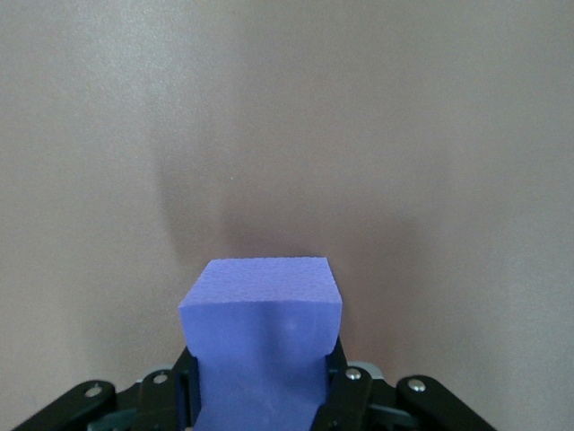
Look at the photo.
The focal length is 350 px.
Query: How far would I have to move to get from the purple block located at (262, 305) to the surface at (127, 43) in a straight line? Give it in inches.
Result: 5.3
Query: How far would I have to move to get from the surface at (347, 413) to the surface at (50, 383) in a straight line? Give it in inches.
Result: 6.8
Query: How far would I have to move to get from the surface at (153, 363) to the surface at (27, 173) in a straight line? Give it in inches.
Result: 4.5
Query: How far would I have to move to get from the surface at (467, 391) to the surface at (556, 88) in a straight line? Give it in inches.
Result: 7.0
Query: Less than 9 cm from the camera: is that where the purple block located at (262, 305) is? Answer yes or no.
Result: no
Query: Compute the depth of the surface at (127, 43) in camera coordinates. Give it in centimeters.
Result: 15.9
